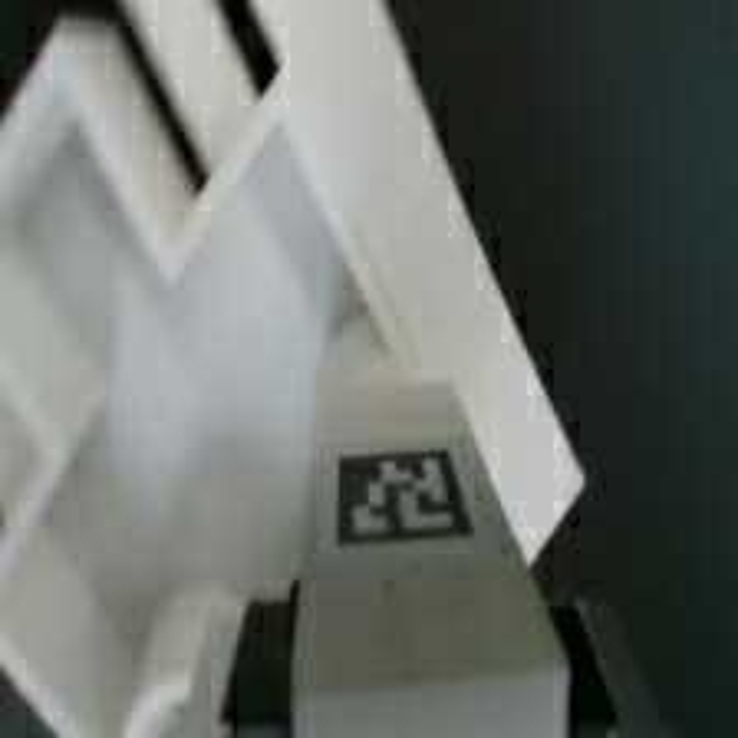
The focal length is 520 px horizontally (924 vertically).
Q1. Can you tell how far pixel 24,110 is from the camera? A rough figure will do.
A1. 0.11 metres.

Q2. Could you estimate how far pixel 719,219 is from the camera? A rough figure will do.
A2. 0.15 metres.

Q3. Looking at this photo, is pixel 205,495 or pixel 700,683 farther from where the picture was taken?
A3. Pixel 700,683.

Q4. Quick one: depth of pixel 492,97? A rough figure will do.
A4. 0.14 metres.

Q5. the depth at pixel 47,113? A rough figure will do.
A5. 0.11 metres.

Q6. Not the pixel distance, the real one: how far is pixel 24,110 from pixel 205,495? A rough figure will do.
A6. 0.07 metres.

